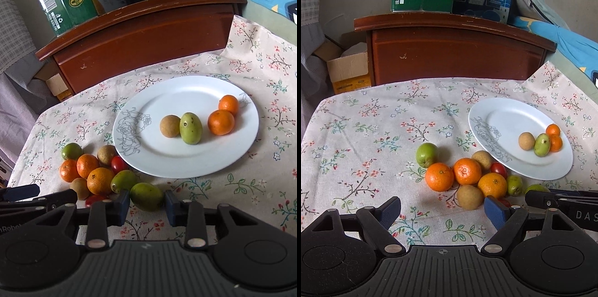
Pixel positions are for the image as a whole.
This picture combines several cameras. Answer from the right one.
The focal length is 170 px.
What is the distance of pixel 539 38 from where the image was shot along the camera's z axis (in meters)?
0.322

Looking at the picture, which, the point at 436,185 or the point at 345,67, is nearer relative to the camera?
the point at 436,185

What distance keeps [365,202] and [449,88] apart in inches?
10.96

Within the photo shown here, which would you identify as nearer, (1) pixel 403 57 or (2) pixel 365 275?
(2) pixel 365 275

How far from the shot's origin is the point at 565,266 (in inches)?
1.55

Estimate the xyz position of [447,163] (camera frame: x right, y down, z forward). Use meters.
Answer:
(-0.003, 0.020, 0.225)

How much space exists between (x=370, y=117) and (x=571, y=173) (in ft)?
1.209

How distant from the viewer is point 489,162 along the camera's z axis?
211mm

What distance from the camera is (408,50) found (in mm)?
305

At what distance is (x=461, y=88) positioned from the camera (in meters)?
0.355

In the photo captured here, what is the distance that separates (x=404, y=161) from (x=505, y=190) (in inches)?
5.19

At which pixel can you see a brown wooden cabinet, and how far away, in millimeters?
(457,52), 338 millimeters

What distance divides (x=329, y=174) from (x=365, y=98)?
187 mm

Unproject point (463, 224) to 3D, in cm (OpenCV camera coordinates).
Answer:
(1.6, 8.1, 17.0)

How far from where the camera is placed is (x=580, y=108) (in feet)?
1.042

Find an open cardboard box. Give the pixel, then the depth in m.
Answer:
(349, 71), 0.388 m

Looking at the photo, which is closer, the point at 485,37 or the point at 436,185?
the point at 436,185

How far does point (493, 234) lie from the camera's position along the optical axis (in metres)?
0.164

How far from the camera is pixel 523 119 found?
32.0 centimetres
